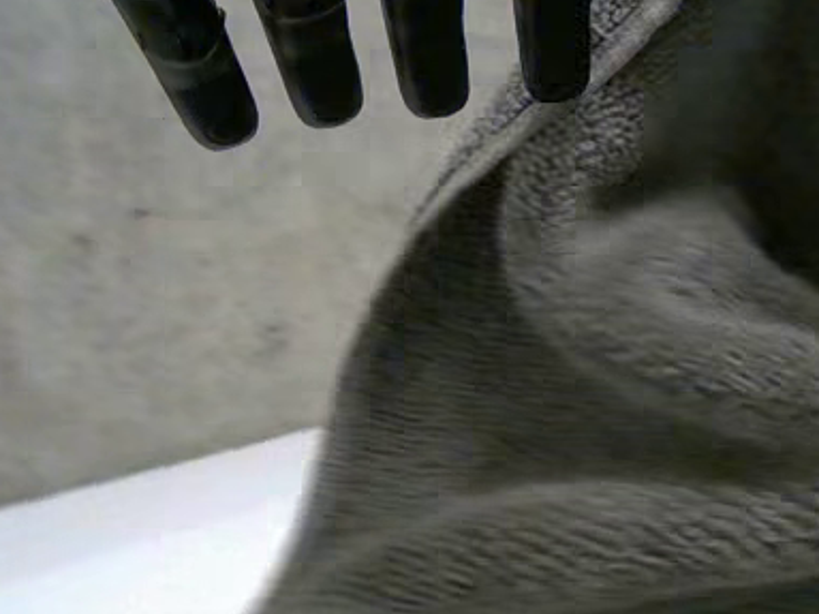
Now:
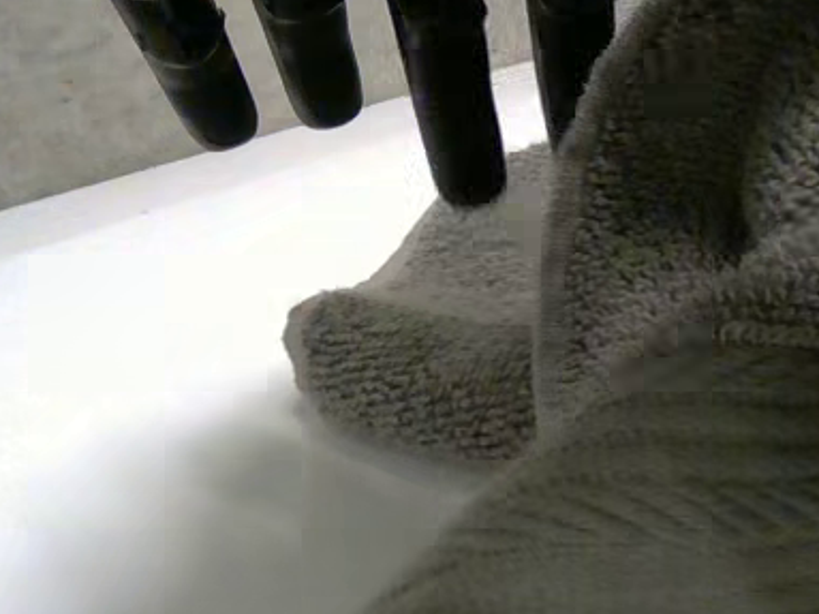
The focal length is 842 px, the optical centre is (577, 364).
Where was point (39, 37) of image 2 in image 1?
[116, 327]
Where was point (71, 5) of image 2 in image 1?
[153, 298]
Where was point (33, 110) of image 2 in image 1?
[94, 397]
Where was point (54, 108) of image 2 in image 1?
[116, 395]
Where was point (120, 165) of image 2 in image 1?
[171, 453]
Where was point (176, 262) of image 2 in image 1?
[202, 598]
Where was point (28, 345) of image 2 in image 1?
out of view
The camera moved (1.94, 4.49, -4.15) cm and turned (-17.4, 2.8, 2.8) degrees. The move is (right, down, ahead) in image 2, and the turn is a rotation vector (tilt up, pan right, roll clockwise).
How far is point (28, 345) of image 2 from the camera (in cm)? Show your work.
Same point in image 1: out of view, so can't triangulate
Estimated depth ≈ 30.6 cm
